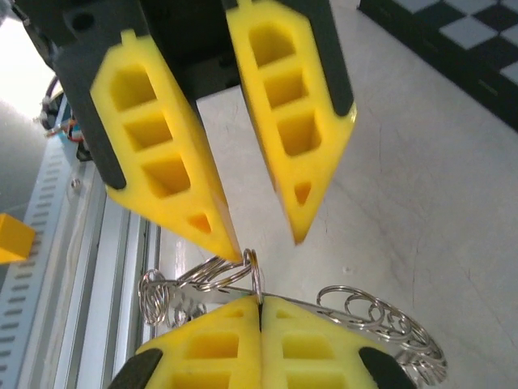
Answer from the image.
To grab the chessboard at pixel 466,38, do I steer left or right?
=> Right.
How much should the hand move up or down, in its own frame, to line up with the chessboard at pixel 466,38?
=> 2.9 inches up.
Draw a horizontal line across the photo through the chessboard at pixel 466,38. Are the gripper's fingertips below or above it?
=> Below.
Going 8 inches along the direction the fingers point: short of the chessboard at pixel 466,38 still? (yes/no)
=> Yes
